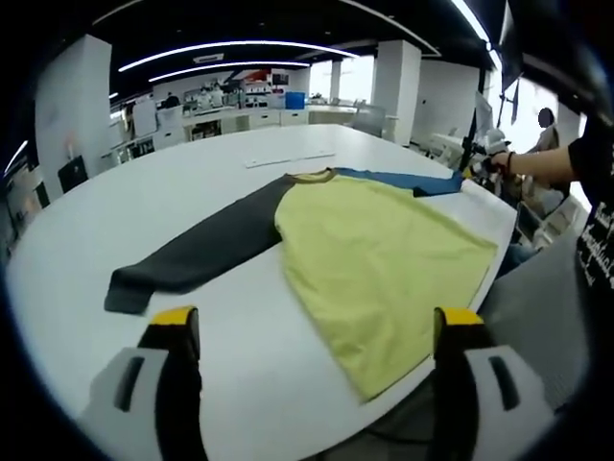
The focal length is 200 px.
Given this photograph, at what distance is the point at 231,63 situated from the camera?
4540 mm

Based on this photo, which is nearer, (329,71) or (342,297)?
(342,297)

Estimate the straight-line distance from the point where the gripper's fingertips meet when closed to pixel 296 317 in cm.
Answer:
8.8

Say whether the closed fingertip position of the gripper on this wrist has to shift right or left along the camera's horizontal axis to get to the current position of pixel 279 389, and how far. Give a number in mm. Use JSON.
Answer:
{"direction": "left", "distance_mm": 28}

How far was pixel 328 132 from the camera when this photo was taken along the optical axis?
1003 millimetres

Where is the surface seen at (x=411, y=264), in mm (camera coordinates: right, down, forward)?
(139, 56, 264)

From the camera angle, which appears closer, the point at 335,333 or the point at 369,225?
the point at 335,333

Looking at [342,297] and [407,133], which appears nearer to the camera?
[342,297]

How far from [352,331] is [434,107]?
5578 millimetres

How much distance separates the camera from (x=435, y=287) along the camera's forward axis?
0.751ft

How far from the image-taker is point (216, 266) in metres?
0.242

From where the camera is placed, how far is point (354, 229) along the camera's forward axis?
322 millimetres

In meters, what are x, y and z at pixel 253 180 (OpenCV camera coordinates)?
(-0.146, -0.109, 0.463)

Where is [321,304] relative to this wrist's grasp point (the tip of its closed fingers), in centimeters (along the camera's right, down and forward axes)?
(1.1, 3.7, 8.6)

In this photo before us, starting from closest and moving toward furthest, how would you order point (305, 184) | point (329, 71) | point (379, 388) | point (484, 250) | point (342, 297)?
point (379, 388)
point (342, 297)
point (484, 250)
point (305, 184)
point (329, 71)

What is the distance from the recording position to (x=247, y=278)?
23.4 centimetres

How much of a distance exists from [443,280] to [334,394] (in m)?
0.209

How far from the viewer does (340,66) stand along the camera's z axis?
16.693 ft

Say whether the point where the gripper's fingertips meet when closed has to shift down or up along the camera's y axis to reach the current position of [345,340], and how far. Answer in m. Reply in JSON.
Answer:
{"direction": "down", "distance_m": 0.064}

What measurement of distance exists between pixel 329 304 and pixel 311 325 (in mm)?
32

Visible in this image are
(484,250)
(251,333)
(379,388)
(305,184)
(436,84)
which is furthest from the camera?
(436,84)

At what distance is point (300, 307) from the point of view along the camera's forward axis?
0.207 meters

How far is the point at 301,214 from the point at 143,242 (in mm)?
295

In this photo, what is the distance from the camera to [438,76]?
325.5 centimetres

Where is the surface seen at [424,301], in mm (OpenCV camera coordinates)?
(137, 94, 213)

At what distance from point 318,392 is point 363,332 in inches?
3.05

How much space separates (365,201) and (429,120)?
530.6cm
